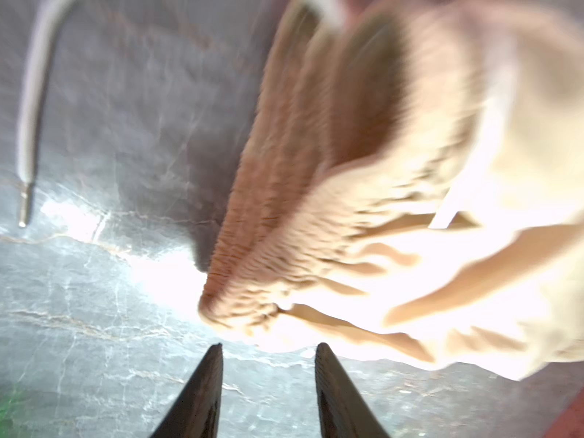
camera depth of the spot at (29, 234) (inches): 4
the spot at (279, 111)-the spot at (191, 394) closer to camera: spot at (191, 394)
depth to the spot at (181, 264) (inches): 5
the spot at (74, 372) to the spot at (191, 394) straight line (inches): 4
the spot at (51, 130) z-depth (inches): 4
